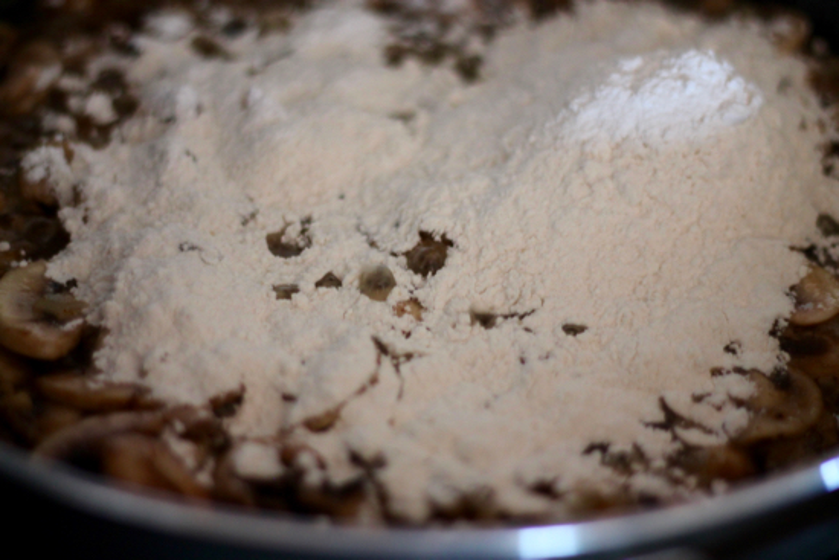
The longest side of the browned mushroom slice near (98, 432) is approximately 3.5 centimetres.
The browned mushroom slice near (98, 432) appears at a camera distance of 23.1 centimetres.
